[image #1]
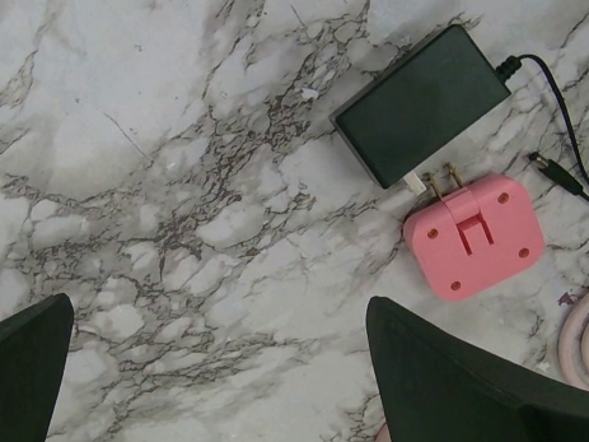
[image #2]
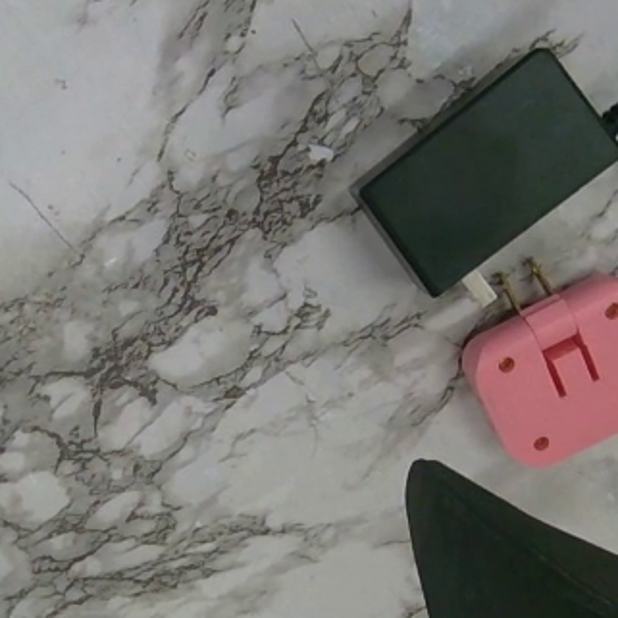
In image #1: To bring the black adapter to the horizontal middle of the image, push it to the left.
